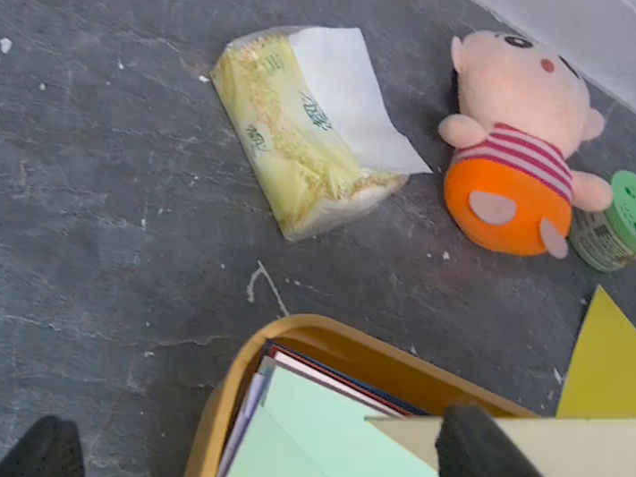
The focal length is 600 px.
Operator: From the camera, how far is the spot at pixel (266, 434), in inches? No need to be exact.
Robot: 11 in
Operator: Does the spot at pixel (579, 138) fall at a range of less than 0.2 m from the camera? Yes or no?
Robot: no
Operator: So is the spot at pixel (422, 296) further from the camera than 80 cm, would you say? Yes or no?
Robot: no
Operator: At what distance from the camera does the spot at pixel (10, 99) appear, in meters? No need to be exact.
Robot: 0.33 m
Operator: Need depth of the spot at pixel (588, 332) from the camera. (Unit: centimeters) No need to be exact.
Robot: 51 cm
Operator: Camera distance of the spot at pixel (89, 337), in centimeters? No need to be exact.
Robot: 32 cm
